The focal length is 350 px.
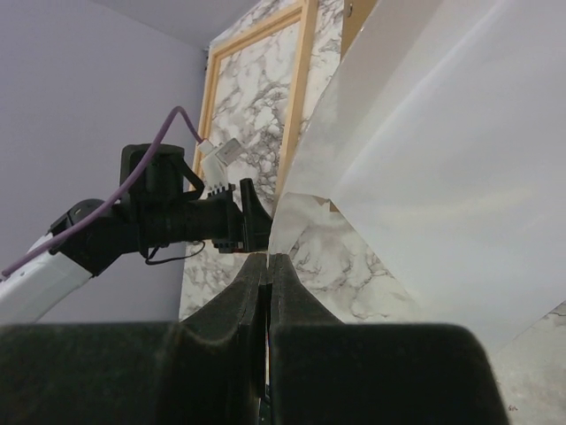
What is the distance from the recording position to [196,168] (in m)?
0.822

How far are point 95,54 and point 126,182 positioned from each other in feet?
1.806

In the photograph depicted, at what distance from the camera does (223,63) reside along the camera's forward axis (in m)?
0.795

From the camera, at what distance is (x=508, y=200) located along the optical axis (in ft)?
1.052

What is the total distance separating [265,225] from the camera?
1.590 ft

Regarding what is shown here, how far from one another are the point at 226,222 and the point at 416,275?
24.4 cm

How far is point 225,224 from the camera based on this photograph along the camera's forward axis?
18.30 inches

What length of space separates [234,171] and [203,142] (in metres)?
0.210

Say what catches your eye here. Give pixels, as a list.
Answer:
- sheet (442, 159)

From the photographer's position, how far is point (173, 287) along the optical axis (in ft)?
2.848

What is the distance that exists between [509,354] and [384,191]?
208 millimetres

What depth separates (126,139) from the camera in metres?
0.796

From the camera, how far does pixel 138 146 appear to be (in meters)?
0.405

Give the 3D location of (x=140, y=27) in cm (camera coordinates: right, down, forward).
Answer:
(-34.5, -44.2, 81.5)

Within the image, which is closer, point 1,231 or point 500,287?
point 500,287

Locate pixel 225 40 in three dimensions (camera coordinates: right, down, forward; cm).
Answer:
(-14.1, -40.7, 80.7)

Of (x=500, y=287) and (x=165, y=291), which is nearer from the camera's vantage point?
(x=500, y=287)

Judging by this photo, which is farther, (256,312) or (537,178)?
(537,178)
